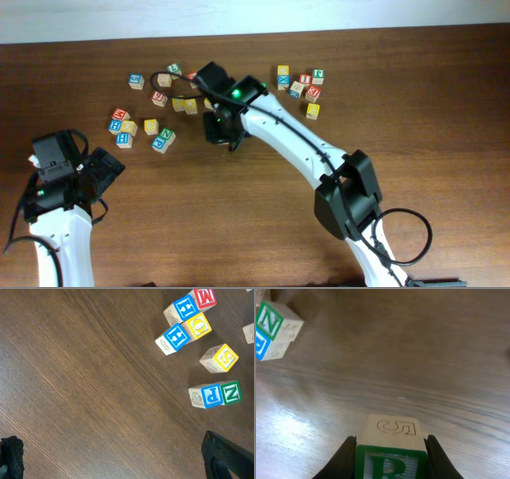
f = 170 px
> Please report the distance between the fingertips and the N-and-P block seen at (214, 393). Answer in a sentence.
The N-and-P block seen at (214, 393) sits 21.2 cm from the gripper's fingertips.
